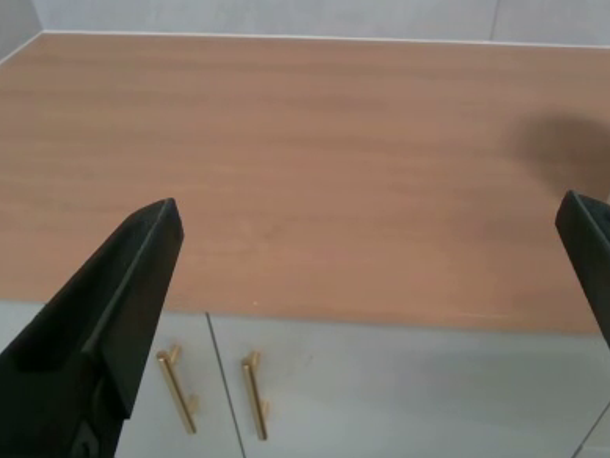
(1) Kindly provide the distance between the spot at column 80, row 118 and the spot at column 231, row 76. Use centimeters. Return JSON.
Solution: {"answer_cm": 22.3}
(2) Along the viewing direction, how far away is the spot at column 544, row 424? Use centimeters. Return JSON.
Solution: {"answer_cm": 56.1}
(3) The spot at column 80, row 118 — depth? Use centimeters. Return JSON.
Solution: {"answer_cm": 68.6}
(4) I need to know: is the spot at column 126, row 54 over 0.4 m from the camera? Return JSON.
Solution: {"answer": true}
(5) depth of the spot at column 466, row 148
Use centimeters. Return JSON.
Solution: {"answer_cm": 60.4}
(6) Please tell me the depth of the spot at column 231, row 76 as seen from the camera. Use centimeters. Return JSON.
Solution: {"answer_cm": 77.7}
